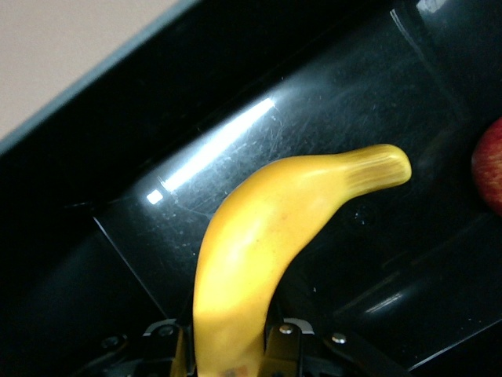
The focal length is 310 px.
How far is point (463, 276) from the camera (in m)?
0.197
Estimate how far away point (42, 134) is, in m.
0.102
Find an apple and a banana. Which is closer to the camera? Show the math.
Apple: at (487, 156), depth ≈ 16.3 cm
Banana: at (272, 215), depth ≈ 12.0 cm
Comparison: 12.0 < 16.3
Answer: banana
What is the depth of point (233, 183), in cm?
19.9
